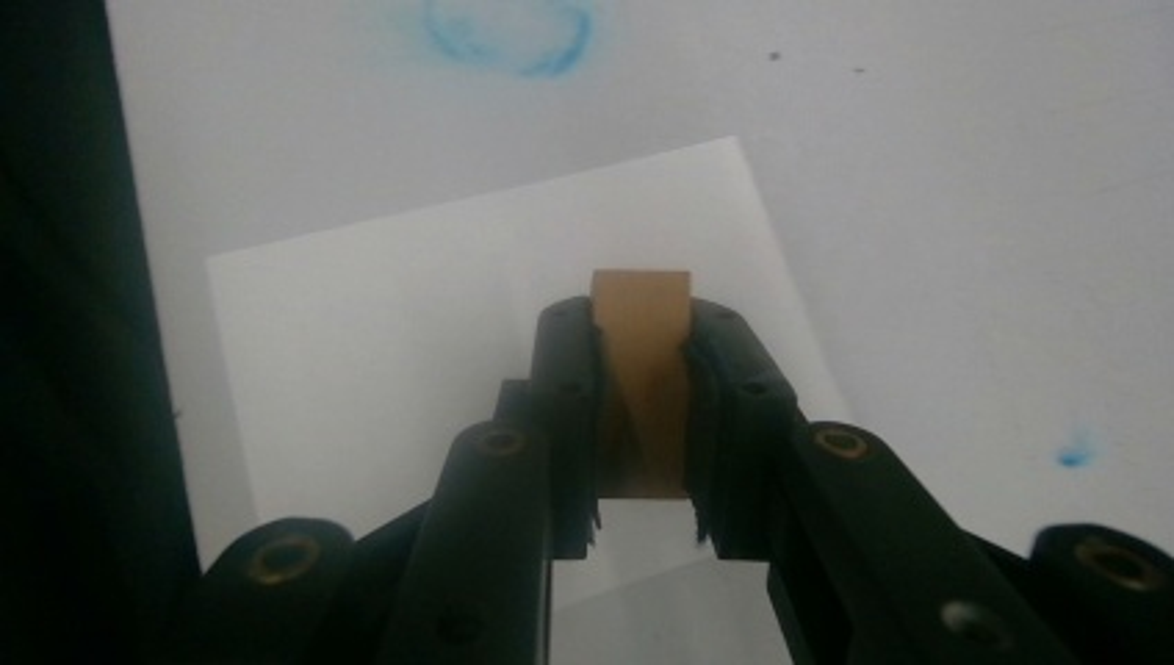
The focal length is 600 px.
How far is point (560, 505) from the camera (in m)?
0.078
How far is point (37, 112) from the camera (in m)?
0.149
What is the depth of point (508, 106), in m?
0.170
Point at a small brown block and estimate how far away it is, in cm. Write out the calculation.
Position in the image: (640, 303)
Endpoints: (642, 272), (642, 497)
Size in the image = 497 − 272 = 225 px
Real size ≈ 3.5 cm
Distance from the camera = focal length × real size / size in the image = 600 × 3.5 / 225 = 9.3 cm
